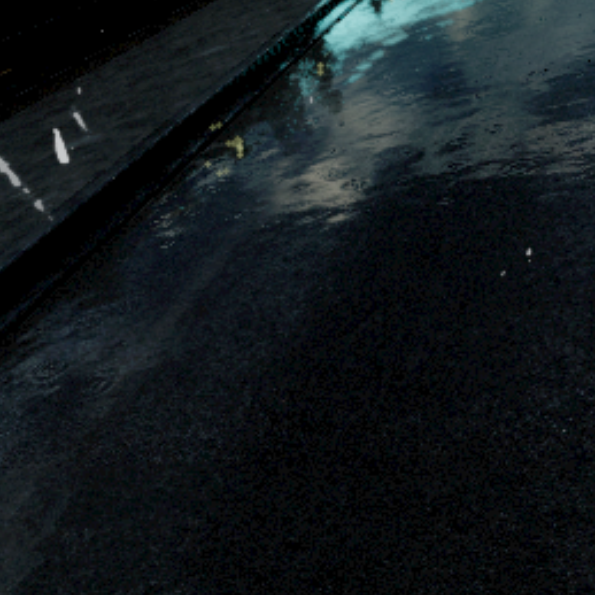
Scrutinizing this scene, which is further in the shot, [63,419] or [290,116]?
[290,116]

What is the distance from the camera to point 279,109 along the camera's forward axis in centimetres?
1000

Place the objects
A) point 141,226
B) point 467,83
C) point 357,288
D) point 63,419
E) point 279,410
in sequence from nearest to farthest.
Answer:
point 279,410
point 63,419
point 357,288
point 141,226
point 467,83

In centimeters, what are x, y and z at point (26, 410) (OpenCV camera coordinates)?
(-177, 76, 487)

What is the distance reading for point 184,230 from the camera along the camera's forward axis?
698 centimetres

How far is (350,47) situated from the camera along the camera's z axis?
12199 mm

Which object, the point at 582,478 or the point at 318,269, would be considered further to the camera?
the point at 318,269

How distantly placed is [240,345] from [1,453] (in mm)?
1583

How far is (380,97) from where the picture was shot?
9.00 meters

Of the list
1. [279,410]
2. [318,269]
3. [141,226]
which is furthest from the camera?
[141,226]

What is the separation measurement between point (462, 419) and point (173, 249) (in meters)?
3.84

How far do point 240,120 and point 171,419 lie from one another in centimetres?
658

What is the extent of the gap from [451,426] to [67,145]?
8556 millimetres

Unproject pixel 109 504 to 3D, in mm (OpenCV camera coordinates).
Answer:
(-957, 1067, 3722)

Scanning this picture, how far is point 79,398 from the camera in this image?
479 cm

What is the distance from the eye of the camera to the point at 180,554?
10.6 ft

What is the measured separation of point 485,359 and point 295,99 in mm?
7081

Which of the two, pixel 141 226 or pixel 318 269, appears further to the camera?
pixel 141 226

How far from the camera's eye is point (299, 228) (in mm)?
6185

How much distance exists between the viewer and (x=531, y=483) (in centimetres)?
296

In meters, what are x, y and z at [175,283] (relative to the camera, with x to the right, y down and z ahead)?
(-0.96, -0.08, 5.96)

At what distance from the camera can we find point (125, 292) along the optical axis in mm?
6108

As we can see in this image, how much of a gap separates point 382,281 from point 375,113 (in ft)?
13.3
